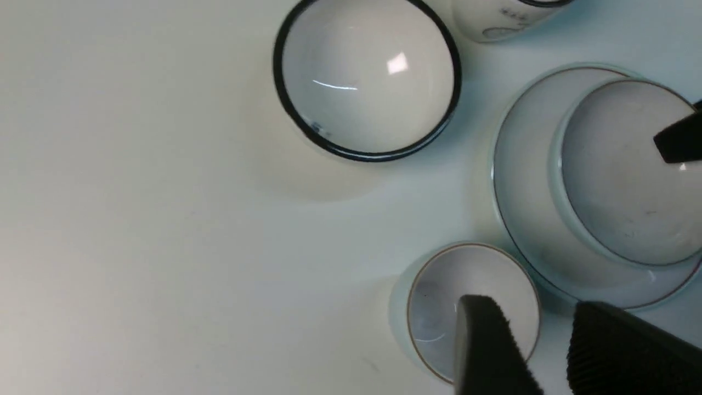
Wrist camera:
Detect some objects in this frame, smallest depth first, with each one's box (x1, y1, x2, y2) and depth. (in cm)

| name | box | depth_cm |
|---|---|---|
| white bowl | [389, 243, 540, 383] | 30.9 |
| white bowl | [273, 0, 461, 162] | 32.9 |
| white bowl | [492, 65, 700, 309] | 33.5 |
| white bowl | [549, 78, 702, 268] | 35.5 |

